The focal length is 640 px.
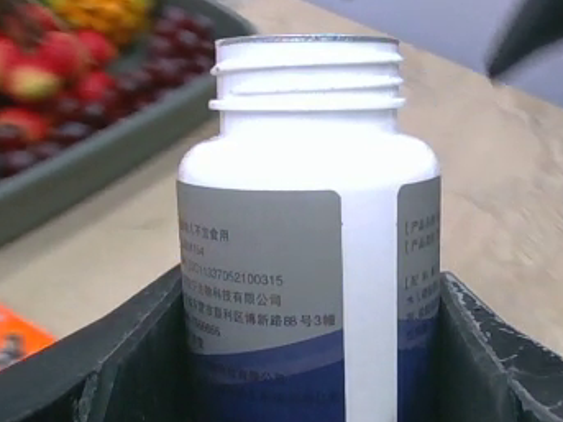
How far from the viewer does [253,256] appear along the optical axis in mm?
103

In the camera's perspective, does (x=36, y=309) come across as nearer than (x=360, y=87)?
No

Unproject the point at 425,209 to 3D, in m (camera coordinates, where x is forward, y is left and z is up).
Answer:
(0.110, -0.025, 0.000)

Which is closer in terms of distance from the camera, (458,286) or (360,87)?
(360,87)

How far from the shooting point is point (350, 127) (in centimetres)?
10.7

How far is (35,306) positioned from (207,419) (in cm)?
32.9

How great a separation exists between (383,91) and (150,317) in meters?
0.06

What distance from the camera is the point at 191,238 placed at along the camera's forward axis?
0.374ft

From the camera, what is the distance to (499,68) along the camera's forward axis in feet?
0.84

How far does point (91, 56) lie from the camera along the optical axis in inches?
21.20

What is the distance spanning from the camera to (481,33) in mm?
726

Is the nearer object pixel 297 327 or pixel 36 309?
pixel 297 327

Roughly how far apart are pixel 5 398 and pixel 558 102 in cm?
75.4

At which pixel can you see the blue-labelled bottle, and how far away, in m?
[306,276], 0.102 m

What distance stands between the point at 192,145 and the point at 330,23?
0.29 m

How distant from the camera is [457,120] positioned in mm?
629

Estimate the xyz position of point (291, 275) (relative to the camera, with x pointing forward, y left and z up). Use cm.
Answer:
(10.2, -0.2, -1.0)

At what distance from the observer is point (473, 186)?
554mm
